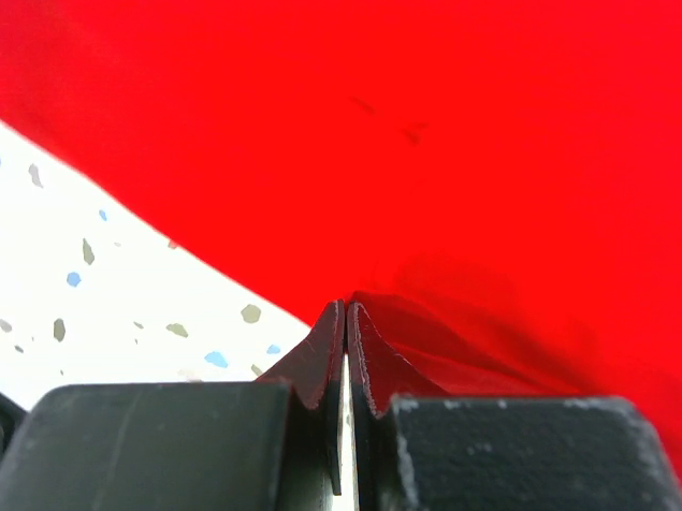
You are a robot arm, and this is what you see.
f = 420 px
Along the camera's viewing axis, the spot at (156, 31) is 22.8 cm out.
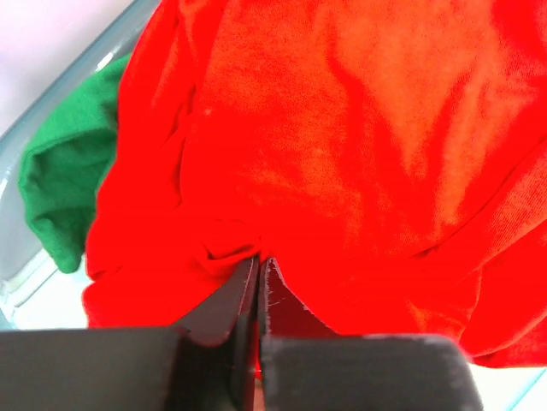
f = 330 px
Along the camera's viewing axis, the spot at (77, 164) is 16.0 cm out.
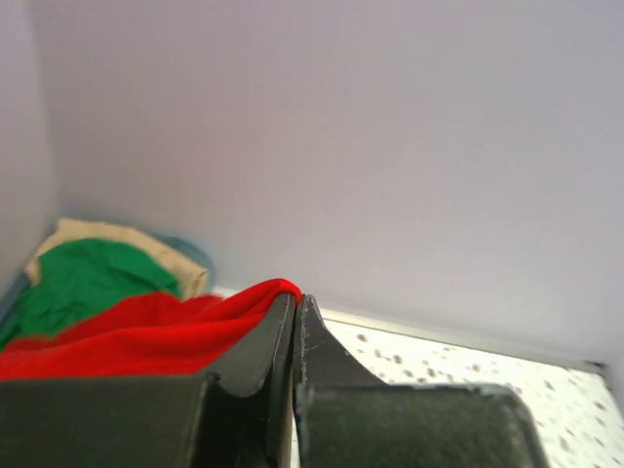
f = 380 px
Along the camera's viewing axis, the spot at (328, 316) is 73.4 cm out.
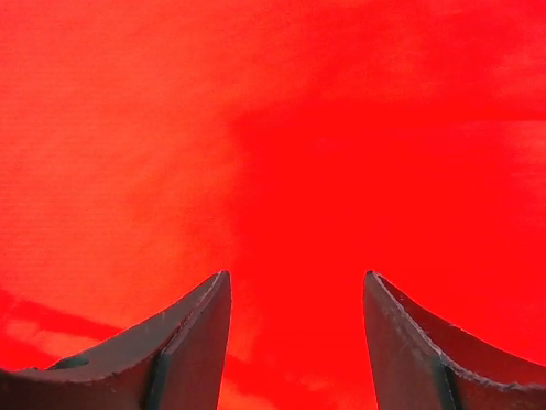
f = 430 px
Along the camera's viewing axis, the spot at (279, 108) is 21.5 cm out.
